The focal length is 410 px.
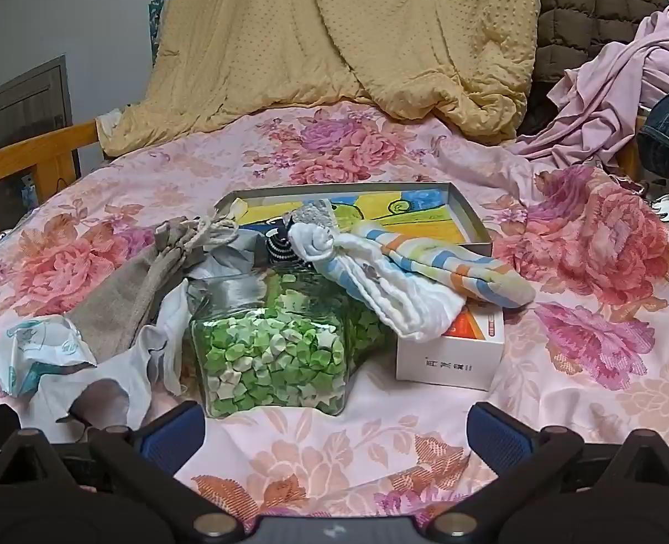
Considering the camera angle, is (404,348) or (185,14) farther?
(185,14)

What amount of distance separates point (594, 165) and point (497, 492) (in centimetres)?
62.9

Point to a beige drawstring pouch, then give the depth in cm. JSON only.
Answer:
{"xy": [133, 293], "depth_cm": 31.6}

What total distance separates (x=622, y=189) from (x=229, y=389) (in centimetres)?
41.2

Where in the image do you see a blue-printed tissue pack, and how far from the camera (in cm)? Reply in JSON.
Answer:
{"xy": [39, 353], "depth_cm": 23.2}

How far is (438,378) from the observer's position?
28.0cm

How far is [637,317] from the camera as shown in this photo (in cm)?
27.9

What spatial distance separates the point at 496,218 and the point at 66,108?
70.83 inches

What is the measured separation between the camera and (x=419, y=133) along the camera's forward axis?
2.681 feet

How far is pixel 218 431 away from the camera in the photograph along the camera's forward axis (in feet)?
0.779

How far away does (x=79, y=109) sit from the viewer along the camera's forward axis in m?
1.435

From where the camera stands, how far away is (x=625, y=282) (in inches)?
12.24

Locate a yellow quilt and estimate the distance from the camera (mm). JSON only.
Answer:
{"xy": [360, 21], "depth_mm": 979}

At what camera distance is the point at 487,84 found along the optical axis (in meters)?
0.778

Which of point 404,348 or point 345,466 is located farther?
point 404,348

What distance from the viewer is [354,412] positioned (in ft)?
0.856

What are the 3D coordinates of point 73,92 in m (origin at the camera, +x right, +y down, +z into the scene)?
(-1.128, -0.812, 1.403)

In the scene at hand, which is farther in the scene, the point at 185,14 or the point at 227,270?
the point at 185,14

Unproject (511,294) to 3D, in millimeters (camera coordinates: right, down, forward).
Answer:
(131, 15, 283)

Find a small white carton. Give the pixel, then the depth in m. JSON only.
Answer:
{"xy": [448, 353], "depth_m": 0.272}

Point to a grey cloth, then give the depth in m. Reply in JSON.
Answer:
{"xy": [111, 392], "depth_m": 0.229}

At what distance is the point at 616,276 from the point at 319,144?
65.0 centimetres

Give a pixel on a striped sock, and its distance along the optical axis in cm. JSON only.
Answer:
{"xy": [448, 265], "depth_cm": 28.9}
